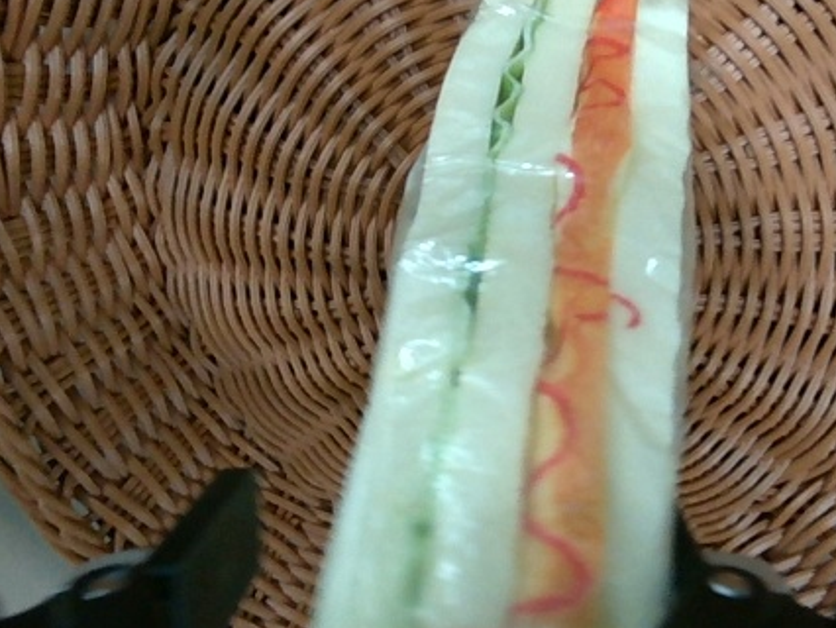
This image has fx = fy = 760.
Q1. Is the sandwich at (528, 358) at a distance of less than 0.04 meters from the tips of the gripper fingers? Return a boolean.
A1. false

